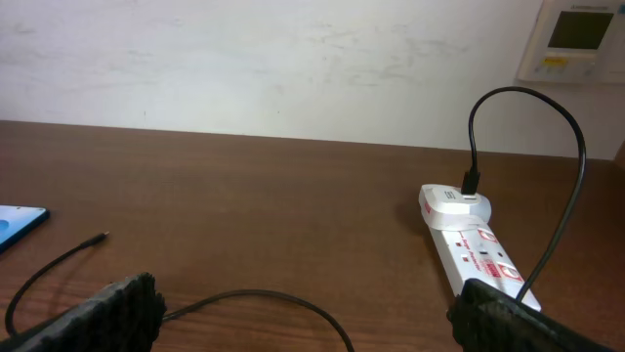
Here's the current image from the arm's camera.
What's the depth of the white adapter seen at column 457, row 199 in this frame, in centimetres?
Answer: around 35 centimetres
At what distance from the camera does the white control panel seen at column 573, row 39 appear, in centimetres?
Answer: around 50 centimetres
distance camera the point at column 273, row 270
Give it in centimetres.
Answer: around 33 centimetres
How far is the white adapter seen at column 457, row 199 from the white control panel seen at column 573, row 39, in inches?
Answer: around 15 inches
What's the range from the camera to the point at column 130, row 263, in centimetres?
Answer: around 33 centimetres
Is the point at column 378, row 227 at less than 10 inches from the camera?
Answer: no
